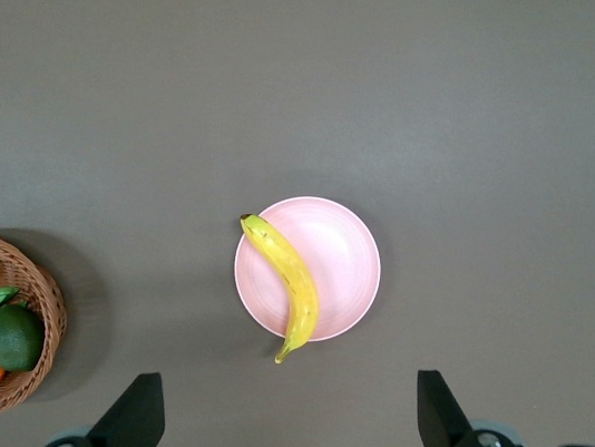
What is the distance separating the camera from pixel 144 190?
24.23 inches

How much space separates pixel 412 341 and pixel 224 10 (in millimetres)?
529

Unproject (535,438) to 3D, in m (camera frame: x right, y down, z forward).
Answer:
(0.341, 0.309, 0.597)

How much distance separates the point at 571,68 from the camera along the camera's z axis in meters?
0.565

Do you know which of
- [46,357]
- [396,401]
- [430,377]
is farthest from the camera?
[396,401]

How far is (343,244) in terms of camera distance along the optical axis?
596 millimetres

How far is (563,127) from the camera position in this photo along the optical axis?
571mm

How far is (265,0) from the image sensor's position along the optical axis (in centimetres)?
59.0

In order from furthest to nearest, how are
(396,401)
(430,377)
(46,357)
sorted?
(396,401), (46,357), (430,377)

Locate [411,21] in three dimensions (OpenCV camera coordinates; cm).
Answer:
(15.6, -27.5, 57.7)

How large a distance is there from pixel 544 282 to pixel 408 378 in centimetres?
23.4

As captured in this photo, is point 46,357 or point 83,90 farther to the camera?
point 83,90

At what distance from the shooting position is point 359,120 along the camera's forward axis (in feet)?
1.936

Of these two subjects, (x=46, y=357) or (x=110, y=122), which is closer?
(x=46, y=357)

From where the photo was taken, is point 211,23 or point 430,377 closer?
point 430,377

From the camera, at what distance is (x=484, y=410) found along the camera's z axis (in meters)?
0.599

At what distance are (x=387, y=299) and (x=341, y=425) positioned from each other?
19.5cm

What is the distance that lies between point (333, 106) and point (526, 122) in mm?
266

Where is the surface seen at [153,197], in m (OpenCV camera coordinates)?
(-0.202, -0.036, 0.615)

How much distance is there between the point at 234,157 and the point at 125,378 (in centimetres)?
35.5

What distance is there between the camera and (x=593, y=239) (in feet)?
1.890

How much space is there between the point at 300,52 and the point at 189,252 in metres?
0.317

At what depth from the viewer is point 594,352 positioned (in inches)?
23.02
